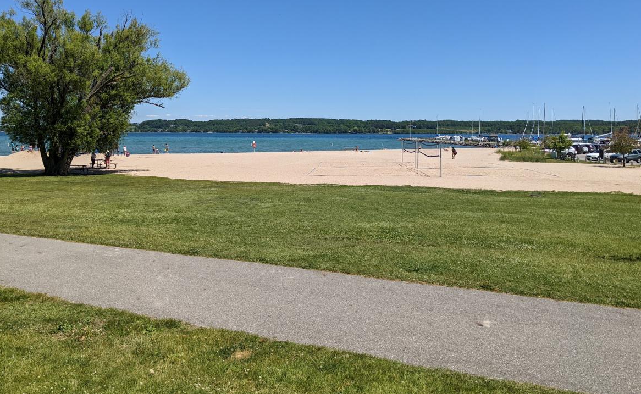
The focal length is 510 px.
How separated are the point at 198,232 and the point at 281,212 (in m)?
3.20

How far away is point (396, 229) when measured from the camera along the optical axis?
35.4 feet

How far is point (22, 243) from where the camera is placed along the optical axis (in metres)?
8.66

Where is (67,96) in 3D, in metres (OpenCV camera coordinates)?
(-13.02, -5.17, 26.18)

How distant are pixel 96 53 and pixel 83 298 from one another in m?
22.9

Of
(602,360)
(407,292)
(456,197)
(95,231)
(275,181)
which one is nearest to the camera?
(602,360)

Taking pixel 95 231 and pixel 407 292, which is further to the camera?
pixel 95 231

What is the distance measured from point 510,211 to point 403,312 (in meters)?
9.40

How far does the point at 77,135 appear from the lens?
25842 millimetres

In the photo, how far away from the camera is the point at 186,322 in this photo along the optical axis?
5207mm

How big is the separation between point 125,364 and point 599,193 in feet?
67.6

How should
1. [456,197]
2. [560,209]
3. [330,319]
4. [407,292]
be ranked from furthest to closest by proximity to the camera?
[456,197]
[560,209]
[407,292]
[330,319]

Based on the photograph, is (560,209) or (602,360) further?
(560,209)

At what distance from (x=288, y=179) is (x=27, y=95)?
13548mm

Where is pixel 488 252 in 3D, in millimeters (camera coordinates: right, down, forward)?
(2805, 929, 8654)

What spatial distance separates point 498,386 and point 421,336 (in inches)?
40.6

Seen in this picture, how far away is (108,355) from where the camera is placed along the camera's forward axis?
4291mm

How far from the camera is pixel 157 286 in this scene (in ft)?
21.0

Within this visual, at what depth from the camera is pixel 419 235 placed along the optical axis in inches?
399

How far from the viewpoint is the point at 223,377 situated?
3957 mm

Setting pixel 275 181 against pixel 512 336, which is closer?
pixel 512 336

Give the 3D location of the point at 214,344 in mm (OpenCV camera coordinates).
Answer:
(-952, 1325, 4598)

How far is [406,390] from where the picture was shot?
383cm
